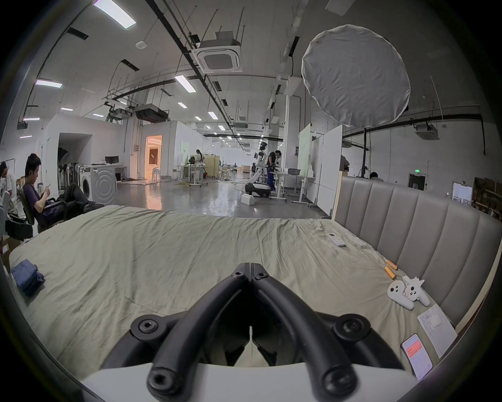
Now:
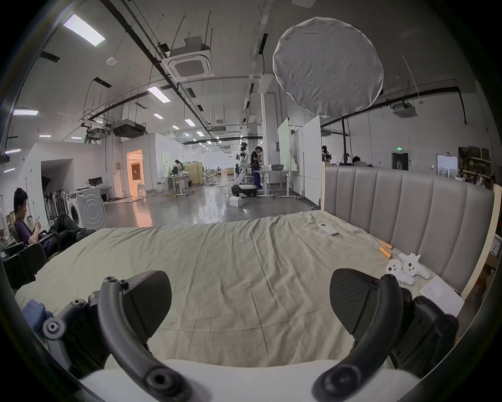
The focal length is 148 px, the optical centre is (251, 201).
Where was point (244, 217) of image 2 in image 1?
[253, 216]
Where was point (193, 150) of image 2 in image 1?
[212, 143]
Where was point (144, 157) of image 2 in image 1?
[163, 143]
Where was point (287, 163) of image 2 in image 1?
[304, 169]
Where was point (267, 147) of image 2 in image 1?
[286, 150]
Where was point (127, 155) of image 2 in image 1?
[147, 138]
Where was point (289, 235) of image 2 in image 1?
[296, 239]
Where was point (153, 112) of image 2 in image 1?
[178, 101]
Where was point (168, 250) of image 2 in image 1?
[172, 234]
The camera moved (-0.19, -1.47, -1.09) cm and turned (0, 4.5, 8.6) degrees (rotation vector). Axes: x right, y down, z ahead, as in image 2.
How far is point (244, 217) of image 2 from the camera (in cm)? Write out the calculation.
Same point in image 1: (253, 216)
Lens distortion: small
With the camera's turn undone = (253, 216) rotated by (0, -4.5, -8.6) degrees = (244, 216)
Parallax in y = 216 − 217 = -1 px, too small to triangulate
Estimated depth ≈ 257.5 cm
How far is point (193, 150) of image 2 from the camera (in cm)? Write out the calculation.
Same point in image 1: (212, 143)
Lens distortion: too large to triangulate
Estimated depth ≈ 686.7 cm
